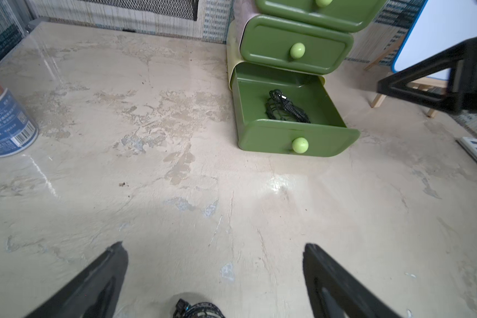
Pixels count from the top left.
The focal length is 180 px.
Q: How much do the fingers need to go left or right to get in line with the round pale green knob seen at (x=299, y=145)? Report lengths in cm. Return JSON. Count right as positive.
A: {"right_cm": 13.2}
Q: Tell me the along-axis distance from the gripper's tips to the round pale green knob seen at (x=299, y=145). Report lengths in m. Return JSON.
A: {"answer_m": 0.200}
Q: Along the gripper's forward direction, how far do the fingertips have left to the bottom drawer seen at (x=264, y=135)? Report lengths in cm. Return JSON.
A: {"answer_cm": 20.4}
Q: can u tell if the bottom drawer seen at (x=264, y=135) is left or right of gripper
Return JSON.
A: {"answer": "right"}
